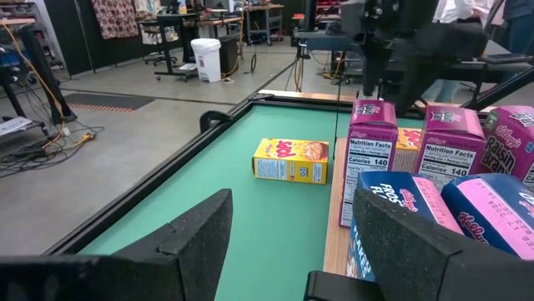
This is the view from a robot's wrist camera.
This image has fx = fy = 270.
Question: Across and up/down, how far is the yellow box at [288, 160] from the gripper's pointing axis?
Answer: 2 cm right and 10 cm down

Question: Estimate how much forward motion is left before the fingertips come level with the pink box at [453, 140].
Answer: 10 cm

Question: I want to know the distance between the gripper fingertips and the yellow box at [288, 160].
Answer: 32 cm

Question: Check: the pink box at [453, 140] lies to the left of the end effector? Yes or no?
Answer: No

